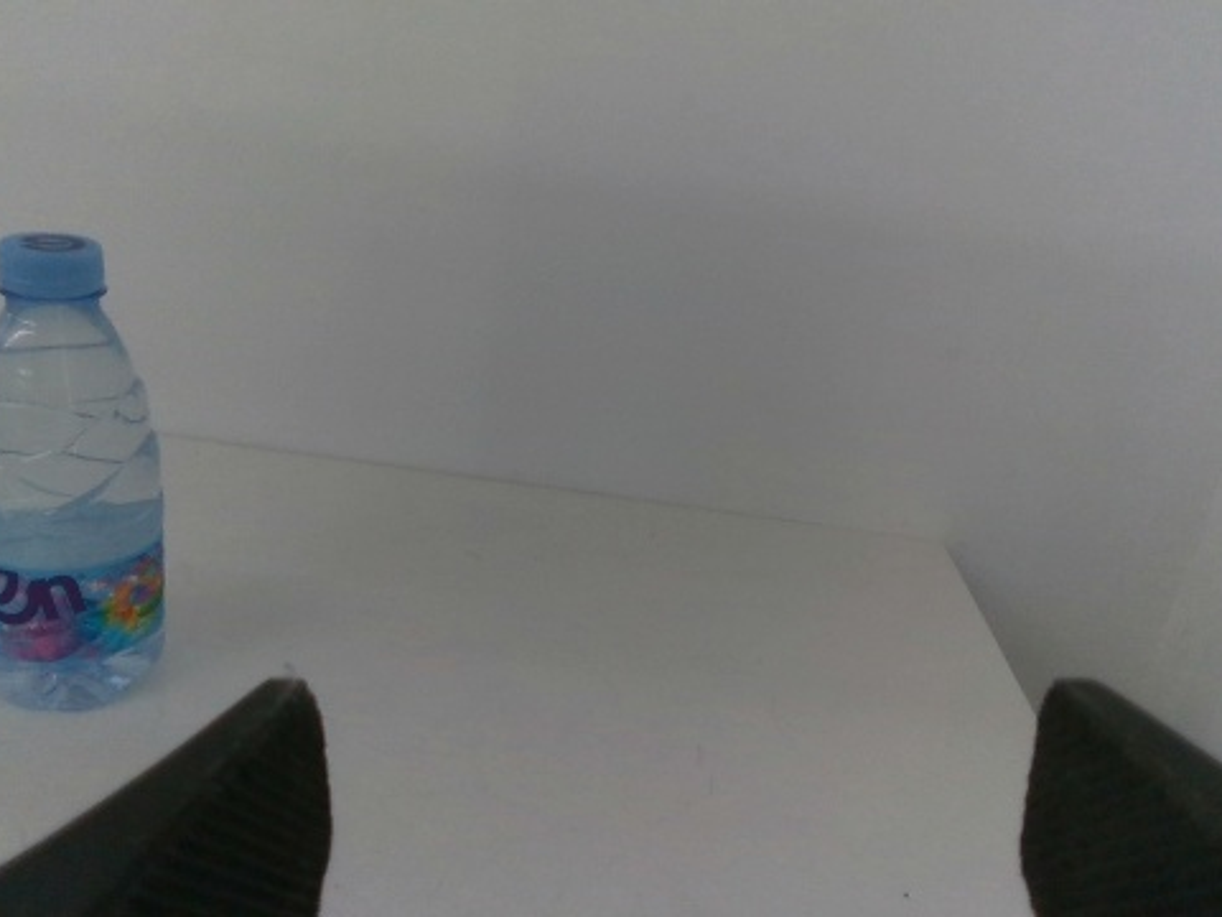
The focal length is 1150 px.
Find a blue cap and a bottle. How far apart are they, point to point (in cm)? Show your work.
Blue cap: at (49, 263), depth ~ 36.7 cm
Bottle: at (62, 449), depth ~ 38.1 cm
Gap in the image plane ~ 5.9 cm
Depth gap = 38.1 - 36.7 = 1.4 cm
Distance = sqrt(gap in the image plane**2 + depth gap**2) = sqrt(5.9**2 + 1.4**2) = 6.1 cm
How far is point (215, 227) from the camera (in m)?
0.606
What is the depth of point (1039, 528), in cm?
66.9
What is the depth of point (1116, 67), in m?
0.570
